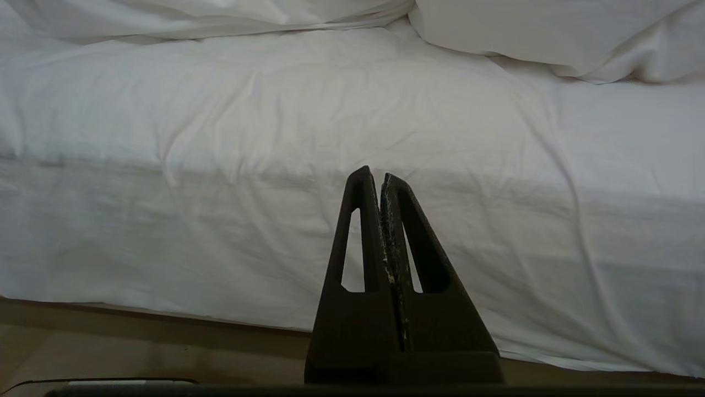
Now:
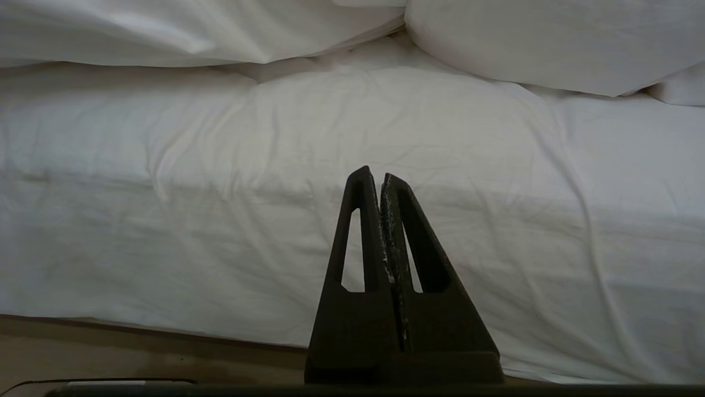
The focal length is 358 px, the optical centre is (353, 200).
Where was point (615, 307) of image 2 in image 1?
[603, 286]
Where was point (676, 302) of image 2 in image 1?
[661, 280]
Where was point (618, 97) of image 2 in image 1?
[606, 82]
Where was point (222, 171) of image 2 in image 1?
[229, 157]
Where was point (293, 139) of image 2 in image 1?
[296, 126]
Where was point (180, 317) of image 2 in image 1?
[186, 301]
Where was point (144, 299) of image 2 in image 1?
[152, 283]
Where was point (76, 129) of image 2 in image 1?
[89, 117]
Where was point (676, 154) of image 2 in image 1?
[661, 139]
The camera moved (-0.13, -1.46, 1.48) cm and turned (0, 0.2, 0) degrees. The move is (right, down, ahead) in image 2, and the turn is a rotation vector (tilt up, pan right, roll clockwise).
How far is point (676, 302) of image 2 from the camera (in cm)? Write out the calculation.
In image 1: (661, 280)
Lens distortion: small
Corrected for the turn = (661, 280) rotated by (0, -0.2, 0) degrees = (659, 280)
Disparity in y = 280 − 302 = -22 px
Pixels from centre = 280 − 200 = 80 px
Depth = (focal length × move down − pixels from centre × move ahead) / disparity = (358 × (-1.46) − 80 × 1.48) / (-22) = (-522.68 − 118.4) / (-22) = -641.08 / (-22) = 29.1 cm
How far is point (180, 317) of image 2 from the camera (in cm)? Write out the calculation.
In image 1: (186, 301)
Lens distortion: small
Corrected for the turn = (186, 301) rotated by (0, -0.2, 0) degrees = (184, 301)
Disparity in y = 301 − 317 = -16 px
Pixels from centre = 301 − 200 = 101 px
Depth = (focal length × move down − pixels from centre × move ahead) / disparity = (358 × (-1.46) − 101 × 1.48) / (-16) = (-522.68 − 149.48) / (-16) = -672.16 / (-16) = 42.0 cm
